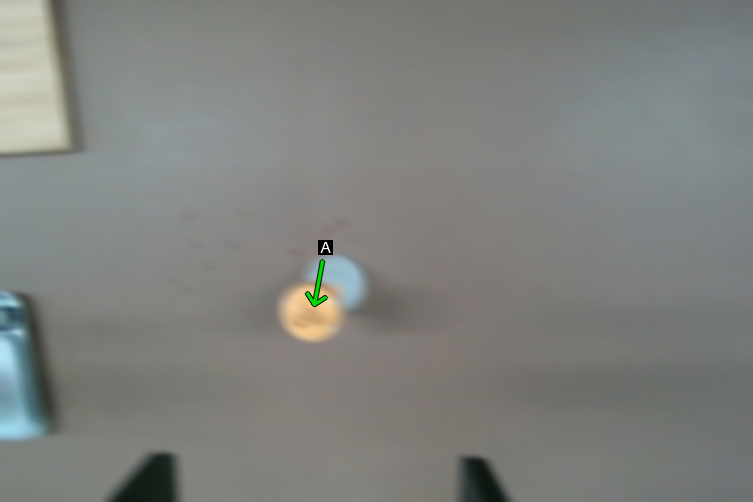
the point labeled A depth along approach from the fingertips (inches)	11.0
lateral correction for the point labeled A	left
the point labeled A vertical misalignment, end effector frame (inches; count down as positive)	-0.6
